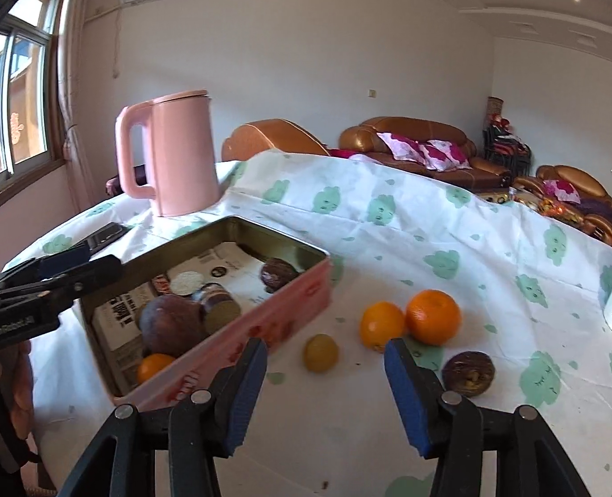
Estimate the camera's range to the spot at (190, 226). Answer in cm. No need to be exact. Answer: 39
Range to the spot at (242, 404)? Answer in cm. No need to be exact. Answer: 7
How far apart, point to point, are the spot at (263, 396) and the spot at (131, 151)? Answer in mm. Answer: 416
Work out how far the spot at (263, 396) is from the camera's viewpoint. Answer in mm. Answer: 163
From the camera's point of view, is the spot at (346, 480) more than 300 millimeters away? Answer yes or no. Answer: No
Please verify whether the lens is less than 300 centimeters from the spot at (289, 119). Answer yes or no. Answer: Yes
